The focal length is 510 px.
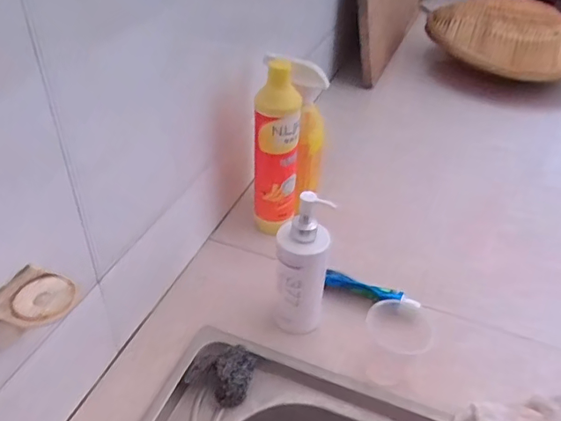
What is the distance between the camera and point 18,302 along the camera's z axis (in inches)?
14.34

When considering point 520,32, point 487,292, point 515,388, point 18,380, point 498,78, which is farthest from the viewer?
point 498,78

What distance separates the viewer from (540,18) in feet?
3.758

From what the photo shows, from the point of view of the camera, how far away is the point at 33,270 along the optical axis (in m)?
0.388

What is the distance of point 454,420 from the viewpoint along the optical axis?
509 millimetres

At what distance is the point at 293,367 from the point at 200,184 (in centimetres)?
33.1

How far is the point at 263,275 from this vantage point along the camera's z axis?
0.669 meters

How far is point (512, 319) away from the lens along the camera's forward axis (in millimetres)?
640

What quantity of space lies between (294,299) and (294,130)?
21.2cm

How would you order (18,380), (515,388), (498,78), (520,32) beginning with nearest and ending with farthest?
(18,380) < (515,388) < (520,32) < (498,78)

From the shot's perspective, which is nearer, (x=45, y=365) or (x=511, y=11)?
(x=45, y=365)

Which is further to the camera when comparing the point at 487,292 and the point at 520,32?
the point at 520,32

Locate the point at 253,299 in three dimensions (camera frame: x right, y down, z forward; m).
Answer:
(-0.034, 0.112, 0.635)

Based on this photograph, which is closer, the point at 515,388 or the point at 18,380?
the point at 18,380

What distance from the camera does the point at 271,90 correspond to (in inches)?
23.21

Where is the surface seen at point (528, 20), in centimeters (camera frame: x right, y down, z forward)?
(53.8, -41.2, 112.5)

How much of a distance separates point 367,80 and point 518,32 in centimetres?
32.5

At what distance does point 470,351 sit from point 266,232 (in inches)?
12.37

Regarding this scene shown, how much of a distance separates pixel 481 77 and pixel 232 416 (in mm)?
1026

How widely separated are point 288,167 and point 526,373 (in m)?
0.369

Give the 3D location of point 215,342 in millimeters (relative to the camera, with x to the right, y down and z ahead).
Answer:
(-74, 149, 572)

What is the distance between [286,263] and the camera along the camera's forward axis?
532 millimetres

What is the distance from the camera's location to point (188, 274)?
0.686 m
